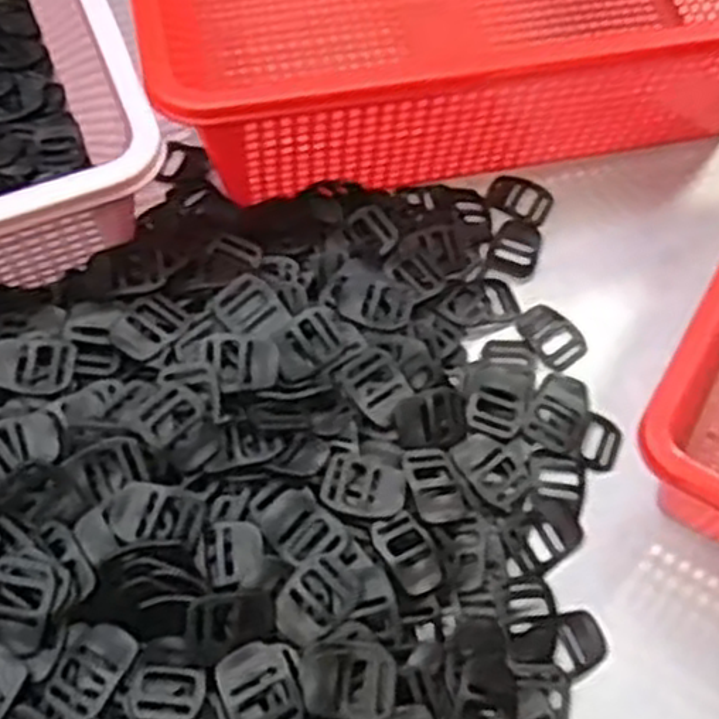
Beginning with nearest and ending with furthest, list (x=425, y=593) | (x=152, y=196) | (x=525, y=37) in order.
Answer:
(x=425, y=593), (x=152, y=196), (x=525, y=37)

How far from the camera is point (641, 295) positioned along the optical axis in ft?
1.857

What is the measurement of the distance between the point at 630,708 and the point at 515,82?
0.311 m

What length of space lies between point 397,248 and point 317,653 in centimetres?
22.6

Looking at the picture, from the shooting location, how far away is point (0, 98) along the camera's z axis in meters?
0.611

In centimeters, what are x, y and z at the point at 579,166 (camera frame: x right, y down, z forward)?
(13.7, -12.0, 60.9)

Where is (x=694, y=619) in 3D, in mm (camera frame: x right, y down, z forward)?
(162, 125, 484)

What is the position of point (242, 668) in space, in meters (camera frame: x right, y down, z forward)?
(-0.048, 0.127, 0.426)

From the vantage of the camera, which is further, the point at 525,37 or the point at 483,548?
the point at 525,37

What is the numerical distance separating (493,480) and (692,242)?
0.203 metres

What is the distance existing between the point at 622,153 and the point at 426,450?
0.808ft

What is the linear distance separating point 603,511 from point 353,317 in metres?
0.161

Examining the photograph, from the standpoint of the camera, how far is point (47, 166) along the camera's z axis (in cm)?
58.9

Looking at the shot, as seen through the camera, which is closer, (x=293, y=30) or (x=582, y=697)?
(x=582, y=697)

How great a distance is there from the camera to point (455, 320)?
1.772ft

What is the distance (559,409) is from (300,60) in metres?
0.296

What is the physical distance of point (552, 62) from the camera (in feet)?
1.657

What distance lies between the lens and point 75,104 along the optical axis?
63.2cm

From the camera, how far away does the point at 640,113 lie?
0.582 meters

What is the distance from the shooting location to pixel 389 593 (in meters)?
0.454

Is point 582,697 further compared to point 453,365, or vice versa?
point 453,365

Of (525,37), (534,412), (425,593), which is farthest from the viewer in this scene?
(525,37)

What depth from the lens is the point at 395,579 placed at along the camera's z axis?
1.502 ft
